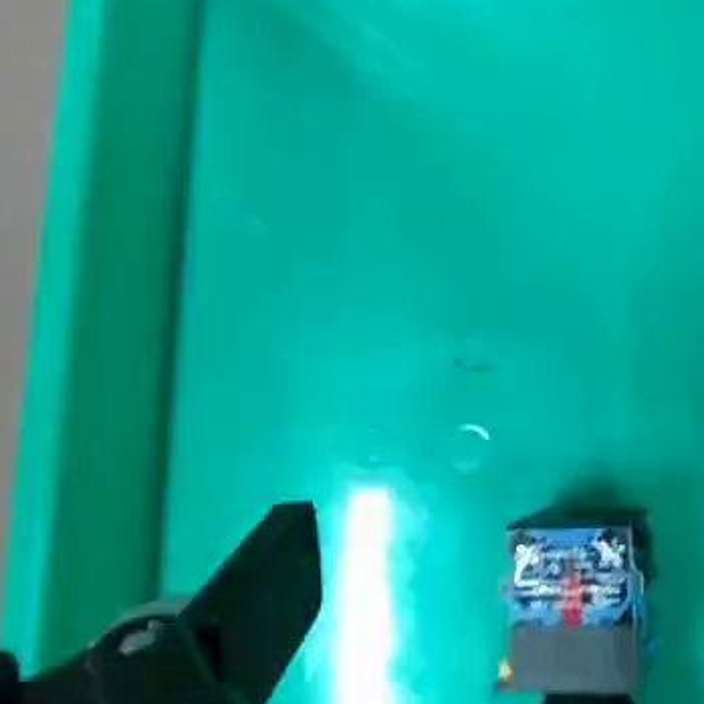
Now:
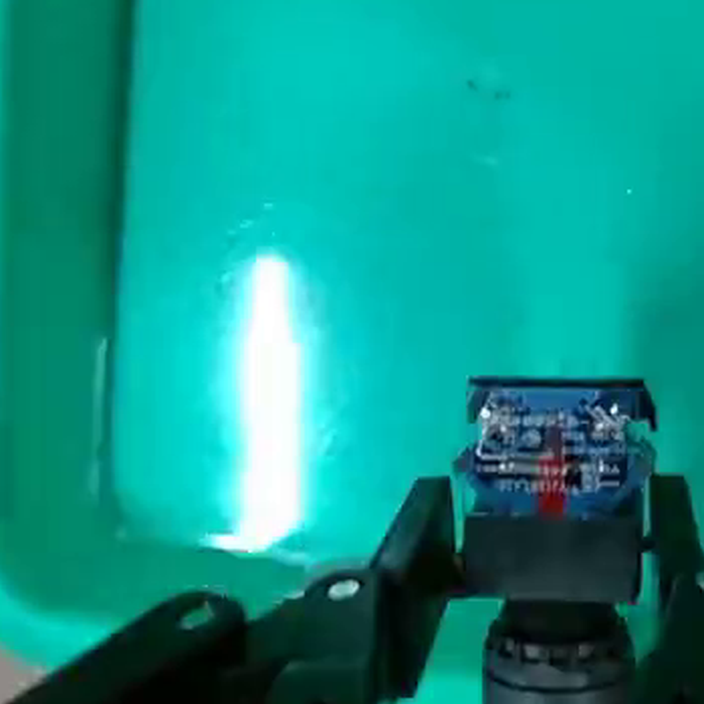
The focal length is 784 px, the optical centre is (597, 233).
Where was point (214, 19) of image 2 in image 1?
[238, 327]
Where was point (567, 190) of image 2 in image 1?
[549, 451]
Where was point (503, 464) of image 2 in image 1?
moved
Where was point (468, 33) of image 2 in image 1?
[450, 315]
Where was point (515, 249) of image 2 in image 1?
[506, 513]
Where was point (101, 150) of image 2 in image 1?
[143, 454]
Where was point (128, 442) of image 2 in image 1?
out of view
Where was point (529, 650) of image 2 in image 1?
out of view
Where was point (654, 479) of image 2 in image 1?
on the gripper
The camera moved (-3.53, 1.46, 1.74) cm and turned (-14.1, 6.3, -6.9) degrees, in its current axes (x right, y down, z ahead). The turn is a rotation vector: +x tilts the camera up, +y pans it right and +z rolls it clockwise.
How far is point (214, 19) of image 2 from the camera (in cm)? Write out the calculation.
Same point in image 1: (238, 327)
Lens distortion: small
With the camera's turn undone = (238, 327) rotated by (14.1, -6.3, 6.9) degrees = (127, 81)
Disparity in x = 127 - 214 = -87 px
Pixels from centre = 127 - 597 = -470 px
Depth = (focal length · move right - pixels from centre · move ahead) / disparity = (784 · (-3.53) - (-470) · 1.74) / (-87) = (-2767.52 - (-817.8)) / (-87) = -1949.72 / (-87) = 22.4 cm
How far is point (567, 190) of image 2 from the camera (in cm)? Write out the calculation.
Same point in image 1: (549, 451)
Lens distortion: small
With the camera's turn undone = (549, 451) rotated by (14.1, -6.3, 6.9) degrees = (451, 242)
Disparity in x = 451 - 567 = -116 px
Pixels from centre = 451 - 597 = -146 px
Depth = (focal length · move right - pixels from centre · move ahead) / disparity = (784 · (-3.53) - (-146) · 1.74) / (-116) = (-2767.52 - (-254.04)) / (-116) = -2513.48 / (-116) = 21.7 cm
